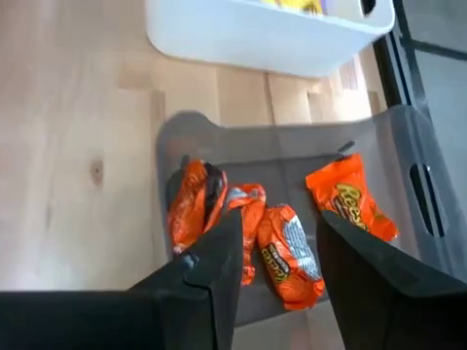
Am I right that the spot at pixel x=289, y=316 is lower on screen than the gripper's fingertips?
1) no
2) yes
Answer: 2)
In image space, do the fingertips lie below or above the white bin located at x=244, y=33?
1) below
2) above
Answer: 1)
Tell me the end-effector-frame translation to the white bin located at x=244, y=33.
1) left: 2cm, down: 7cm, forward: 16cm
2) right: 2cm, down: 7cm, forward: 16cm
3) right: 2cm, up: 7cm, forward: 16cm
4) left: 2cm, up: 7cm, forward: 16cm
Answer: 4)
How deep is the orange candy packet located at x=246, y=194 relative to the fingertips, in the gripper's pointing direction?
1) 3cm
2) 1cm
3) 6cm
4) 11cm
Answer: 4)
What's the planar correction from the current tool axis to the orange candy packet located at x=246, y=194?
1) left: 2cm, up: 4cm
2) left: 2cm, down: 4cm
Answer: 2)
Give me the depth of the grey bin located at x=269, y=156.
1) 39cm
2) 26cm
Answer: 2)
